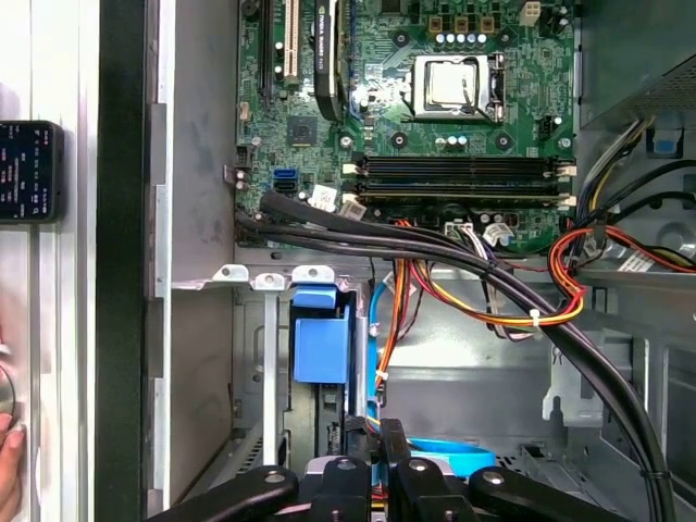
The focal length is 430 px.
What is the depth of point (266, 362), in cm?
17.9
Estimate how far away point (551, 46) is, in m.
0.307
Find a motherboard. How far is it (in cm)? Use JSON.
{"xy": [419, 111], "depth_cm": 30.7}
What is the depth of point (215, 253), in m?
0.287
